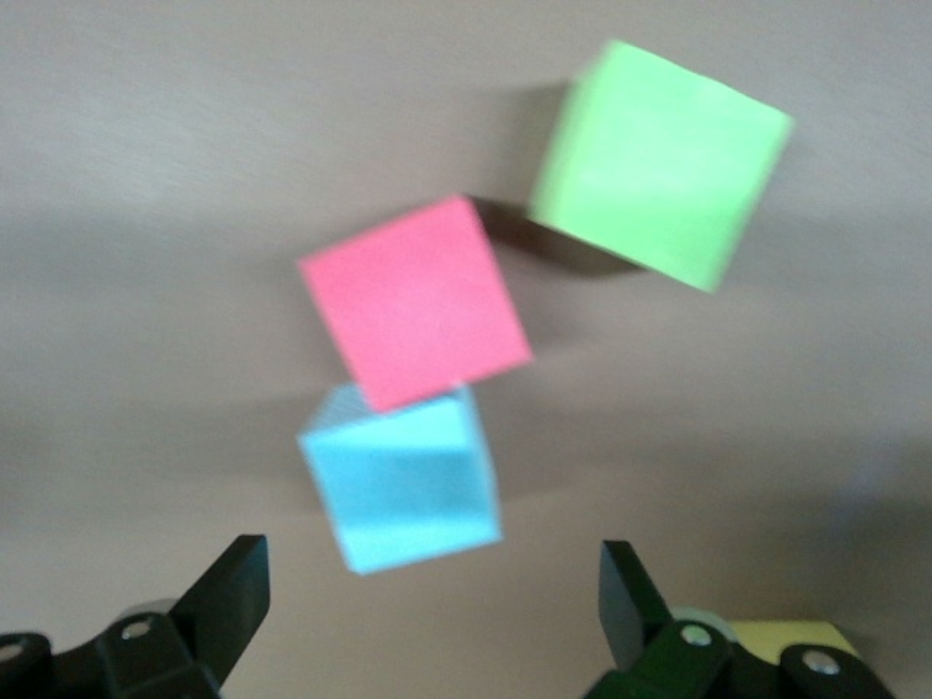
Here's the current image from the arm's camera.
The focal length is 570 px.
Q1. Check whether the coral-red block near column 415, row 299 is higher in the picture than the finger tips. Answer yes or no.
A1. Yes.

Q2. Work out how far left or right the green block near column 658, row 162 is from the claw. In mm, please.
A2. I'd say 71 millimeters to the right.

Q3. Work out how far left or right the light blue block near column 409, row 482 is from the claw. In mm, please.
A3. I'd say 13 millimeters to the left.

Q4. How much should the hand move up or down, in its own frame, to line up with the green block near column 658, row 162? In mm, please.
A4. The gripper's vertical error to the green block near column 658, row 162, expressed in its own frame, is 123 millimeters up.

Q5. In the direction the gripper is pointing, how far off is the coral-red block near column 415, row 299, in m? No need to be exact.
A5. Approximately 0.03 meters.

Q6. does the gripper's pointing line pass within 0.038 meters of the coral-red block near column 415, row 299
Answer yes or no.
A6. no

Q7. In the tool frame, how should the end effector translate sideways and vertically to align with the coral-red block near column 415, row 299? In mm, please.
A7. It's 8 millimeters to the left and 79 millimeters up in the gripper's frame.

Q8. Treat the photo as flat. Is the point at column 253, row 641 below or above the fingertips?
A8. The point at column 253, row 641 appears below the fingertips in the photo.

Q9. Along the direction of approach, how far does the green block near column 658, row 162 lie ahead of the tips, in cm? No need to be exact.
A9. Around 3 centimeters to go.

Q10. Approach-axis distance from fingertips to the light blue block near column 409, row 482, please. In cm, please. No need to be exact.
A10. 5 centimeters.

